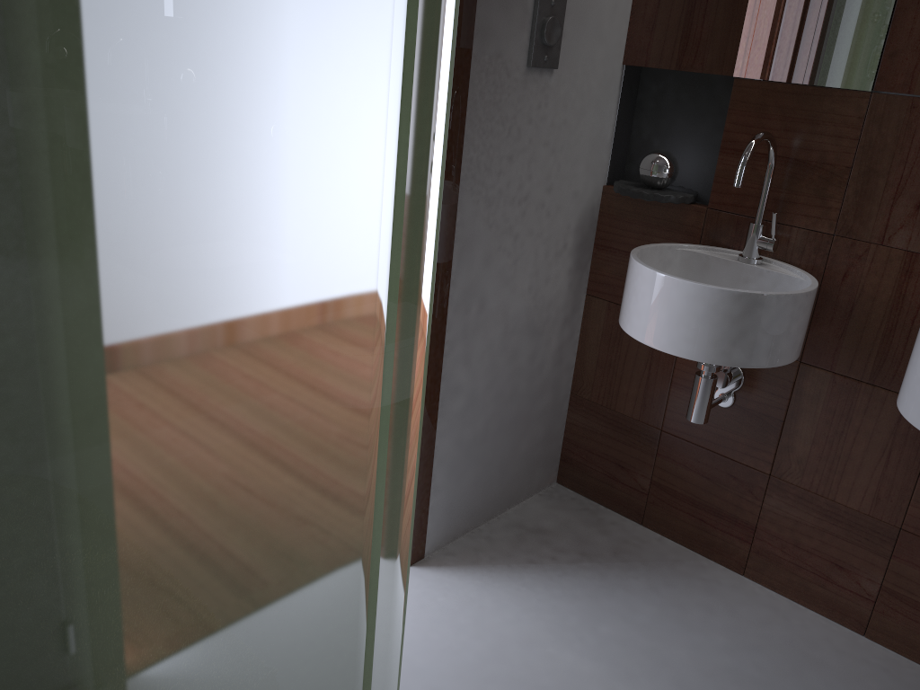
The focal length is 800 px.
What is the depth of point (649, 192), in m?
2.110
